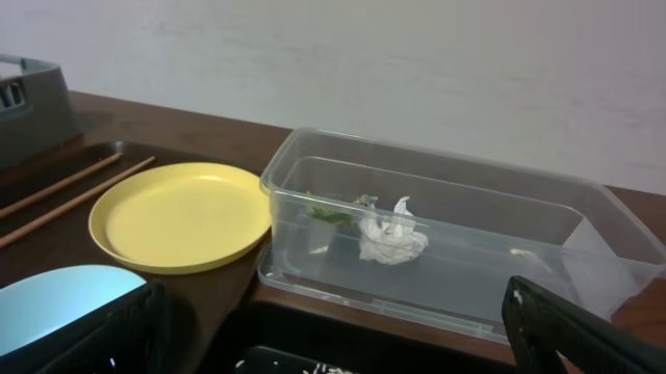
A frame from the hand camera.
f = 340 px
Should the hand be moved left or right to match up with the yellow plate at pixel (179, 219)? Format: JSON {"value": "left"}
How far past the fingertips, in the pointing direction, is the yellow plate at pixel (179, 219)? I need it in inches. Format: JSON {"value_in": 9.6}
